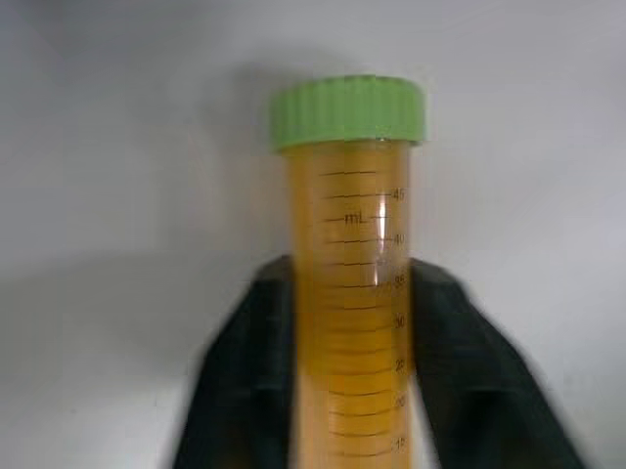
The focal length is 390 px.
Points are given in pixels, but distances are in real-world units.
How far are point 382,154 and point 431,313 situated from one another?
0.115 feet

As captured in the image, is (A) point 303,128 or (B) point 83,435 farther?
(B) point 83,435

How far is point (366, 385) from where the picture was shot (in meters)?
0.088

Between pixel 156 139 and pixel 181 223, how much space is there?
0.073ft

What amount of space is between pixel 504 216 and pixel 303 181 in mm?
55

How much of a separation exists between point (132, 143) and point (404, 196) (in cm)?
6.9

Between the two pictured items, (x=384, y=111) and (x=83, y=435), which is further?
(x=83, y=435)

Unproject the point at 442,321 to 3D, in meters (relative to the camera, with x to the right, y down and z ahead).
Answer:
(0.025, 0.017, 0.076)

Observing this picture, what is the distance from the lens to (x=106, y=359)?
0.330ft

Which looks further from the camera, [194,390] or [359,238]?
[359,238]

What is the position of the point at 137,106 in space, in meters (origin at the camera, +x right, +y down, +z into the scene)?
(-0.044, -0.033, 0.098)

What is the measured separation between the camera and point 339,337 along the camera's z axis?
0.087 meters

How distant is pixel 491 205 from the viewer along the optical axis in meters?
0.102

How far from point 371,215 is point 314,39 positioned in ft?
0.155

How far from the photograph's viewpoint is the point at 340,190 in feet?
0.277

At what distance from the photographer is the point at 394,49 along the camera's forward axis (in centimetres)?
9.6

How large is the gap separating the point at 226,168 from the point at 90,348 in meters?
0.059

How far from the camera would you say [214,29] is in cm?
9.6

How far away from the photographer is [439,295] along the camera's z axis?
8.2 centimetres

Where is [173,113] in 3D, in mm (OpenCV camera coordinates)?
(-35, -31, 98)

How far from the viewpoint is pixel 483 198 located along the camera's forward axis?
0.101m
